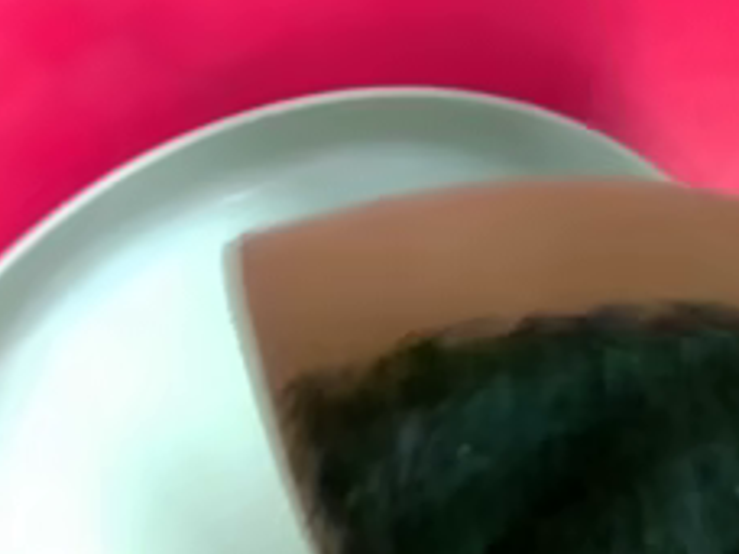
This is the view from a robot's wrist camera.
Range to the point at (513, 426)? Report lengths in m. A rough figure will do. Digits only.
Answer: 0.07
Depth-wise, the point at (53, 251) or the point at (685, 361): which comes first?
Answer: point at (685, 361)
Check which of the point at (682, 179) and the point at (283, 212) is farther from the camera.
Answer: point at (682, 179)
Please estimate how far the point at (513, 426) lies from the point at (89, 354). Report lengths in m. A rough figure will do. Digits only.
Answer: 0.13
